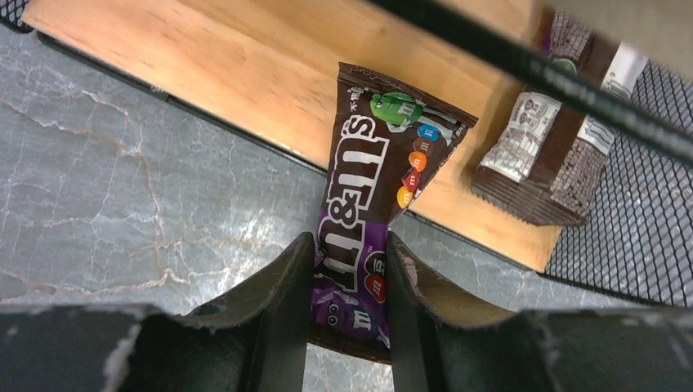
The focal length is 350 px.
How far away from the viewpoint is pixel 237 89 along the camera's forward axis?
17.3cm

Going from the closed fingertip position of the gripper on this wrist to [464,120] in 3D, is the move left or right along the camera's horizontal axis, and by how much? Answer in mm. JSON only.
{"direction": "right", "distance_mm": 47}

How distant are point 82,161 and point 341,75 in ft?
0.46

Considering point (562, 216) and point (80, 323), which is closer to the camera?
point (80, 323)

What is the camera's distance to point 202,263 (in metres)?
0.18

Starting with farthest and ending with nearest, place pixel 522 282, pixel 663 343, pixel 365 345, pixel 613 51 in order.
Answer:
pixel 522 282, pixel 613 51, pixel 365 345, pixel 663 343

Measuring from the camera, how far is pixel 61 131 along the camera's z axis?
0.18 m

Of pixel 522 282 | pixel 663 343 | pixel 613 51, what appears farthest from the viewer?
pixel 522 282

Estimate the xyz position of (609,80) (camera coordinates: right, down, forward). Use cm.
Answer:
(12.3, -5.6, 16.7)

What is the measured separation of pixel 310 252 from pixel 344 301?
0.03m

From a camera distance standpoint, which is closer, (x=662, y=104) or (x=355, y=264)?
(x=355, y=264)

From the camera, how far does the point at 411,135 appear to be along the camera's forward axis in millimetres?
139

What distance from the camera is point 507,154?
0.17m

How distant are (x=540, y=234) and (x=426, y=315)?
0.474 ft

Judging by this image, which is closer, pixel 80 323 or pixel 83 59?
pixel 80 323

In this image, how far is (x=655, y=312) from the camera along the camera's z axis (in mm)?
34

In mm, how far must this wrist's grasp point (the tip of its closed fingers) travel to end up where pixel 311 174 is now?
54

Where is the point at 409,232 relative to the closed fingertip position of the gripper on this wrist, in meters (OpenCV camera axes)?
(0.034, 0.001, 0.044)

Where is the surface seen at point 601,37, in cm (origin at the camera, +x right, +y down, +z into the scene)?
(11.9, -7.6, 16.7)

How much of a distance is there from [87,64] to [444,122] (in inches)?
7.18

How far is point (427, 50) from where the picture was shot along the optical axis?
0.593 ft

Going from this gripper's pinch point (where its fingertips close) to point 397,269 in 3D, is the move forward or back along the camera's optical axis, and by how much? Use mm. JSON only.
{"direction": "back", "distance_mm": 46}

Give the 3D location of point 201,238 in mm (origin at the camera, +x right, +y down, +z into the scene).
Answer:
(-78, 22, 183)

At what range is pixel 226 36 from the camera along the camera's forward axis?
0.17 meters

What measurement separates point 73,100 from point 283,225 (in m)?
0.12

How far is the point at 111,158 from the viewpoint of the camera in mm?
181

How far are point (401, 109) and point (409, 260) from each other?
0.07m
